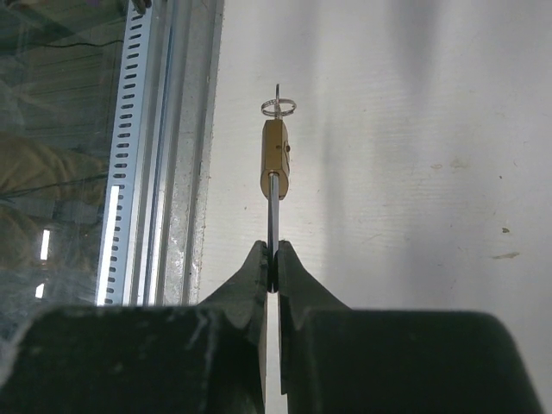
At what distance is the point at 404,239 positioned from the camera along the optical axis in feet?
0.79

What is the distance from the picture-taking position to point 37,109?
0.43 m

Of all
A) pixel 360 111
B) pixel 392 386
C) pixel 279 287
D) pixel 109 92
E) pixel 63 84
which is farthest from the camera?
pixel 63 84

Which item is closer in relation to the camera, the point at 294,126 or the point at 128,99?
the point at 294,126

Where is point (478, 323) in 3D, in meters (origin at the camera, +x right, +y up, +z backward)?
(0.020, -0.012, -0.034)

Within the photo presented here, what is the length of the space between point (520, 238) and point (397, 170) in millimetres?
89

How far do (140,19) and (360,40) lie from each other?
0.25 metres

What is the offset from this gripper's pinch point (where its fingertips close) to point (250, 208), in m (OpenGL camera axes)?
(-0.021, 0.019, -0.138)

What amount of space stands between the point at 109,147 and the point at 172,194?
0.337ft

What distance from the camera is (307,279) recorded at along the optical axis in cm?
10.0

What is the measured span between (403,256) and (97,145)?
336 millimetres

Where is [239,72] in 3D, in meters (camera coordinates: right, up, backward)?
(-0.035, 0.125, -0.305)

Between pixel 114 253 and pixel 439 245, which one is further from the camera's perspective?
pixel 114 253

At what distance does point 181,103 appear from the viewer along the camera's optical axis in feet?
1.09

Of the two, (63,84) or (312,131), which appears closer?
(312,131)

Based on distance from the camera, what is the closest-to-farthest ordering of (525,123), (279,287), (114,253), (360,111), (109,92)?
(279,287) → (525,123) → (360,111) → (114,253) → (109,92)

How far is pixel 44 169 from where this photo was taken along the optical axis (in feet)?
1.32

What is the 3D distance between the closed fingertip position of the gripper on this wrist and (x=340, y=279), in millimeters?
121

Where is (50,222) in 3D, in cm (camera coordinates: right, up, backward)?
(-26.3, -1.6, -38.6)

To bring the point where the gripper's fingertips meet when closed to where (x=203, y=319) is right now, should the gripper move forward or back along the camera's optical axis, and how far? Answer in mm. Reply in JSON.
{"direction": "back", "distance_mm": 116}

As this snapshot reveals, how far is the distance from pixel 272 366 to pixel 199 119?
22.9 cm

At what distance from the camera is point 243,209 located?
290 mm

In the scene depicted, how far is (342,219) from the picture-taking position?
257mm

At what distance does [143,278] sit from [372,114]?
25.6 cm

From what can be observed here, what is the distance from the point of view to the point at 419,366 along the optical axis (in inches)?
1.22

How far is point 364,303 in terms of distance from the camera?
0.805 ft

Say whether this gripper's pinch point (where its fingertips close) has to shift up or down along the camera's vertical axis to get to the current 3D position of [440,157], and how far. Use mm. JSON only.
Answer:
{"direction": "up", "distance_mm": 54}
